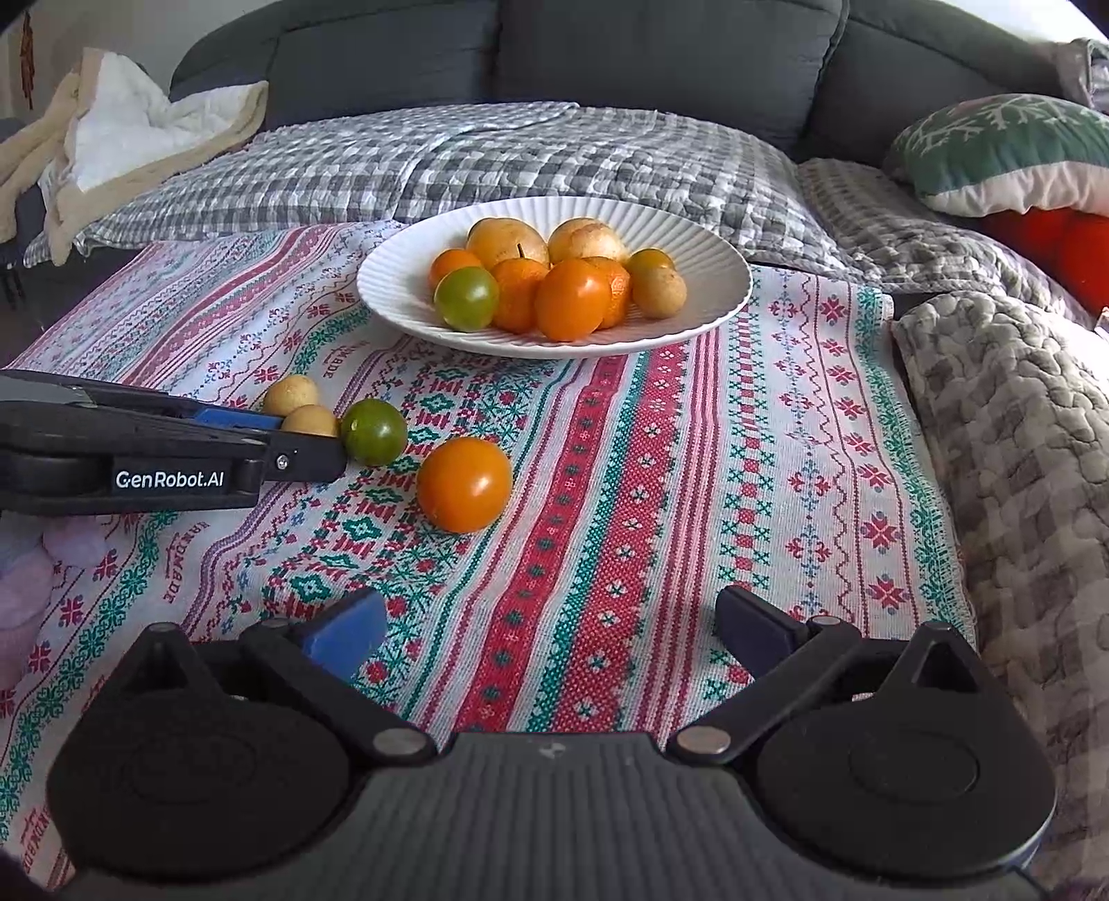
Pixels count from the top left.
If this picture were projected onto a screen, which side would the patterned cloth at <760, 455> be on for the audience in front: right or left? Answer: right
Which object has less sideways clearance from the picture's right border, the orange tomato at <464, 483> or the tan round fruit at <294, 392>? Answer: the orange tomato
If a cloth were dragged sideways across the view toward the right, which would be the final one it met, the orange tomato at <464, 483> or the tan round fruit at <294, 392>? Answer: the orange tomato
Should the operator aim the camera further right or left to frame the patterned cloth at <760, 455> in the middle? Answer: right
